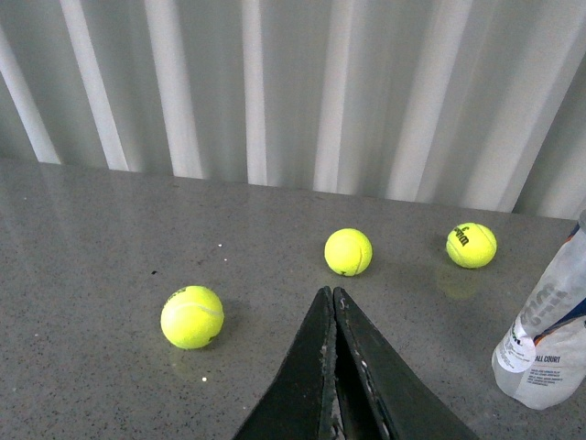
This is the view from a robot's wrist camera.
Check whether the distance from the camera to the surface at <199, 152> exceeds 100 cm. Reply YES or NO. NO.
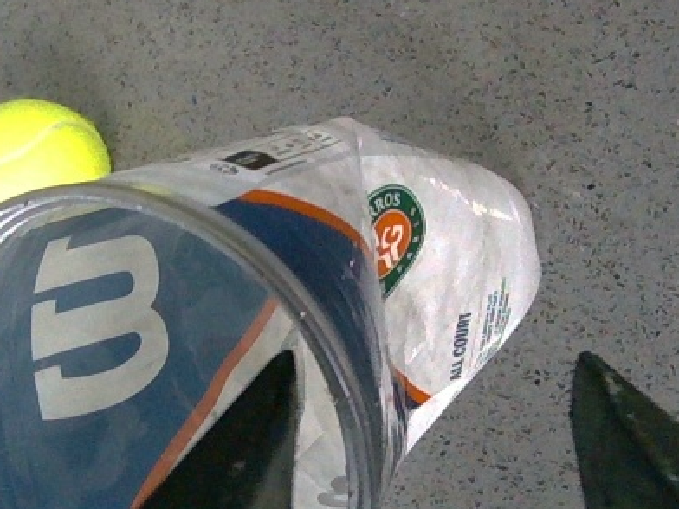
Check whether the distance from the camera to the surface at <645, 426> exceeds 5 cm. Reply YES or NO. YES.
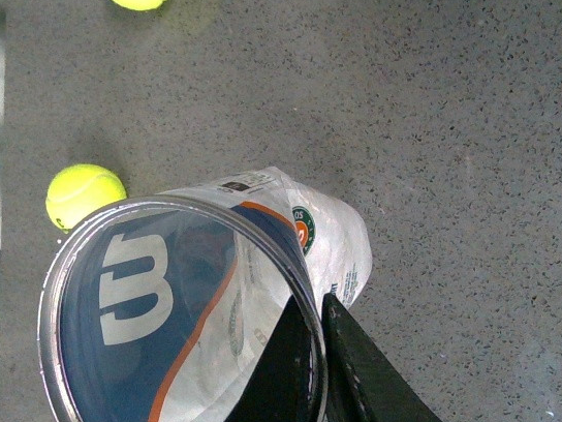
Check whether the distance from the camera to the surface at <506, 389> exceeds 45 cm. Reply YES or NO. NO.
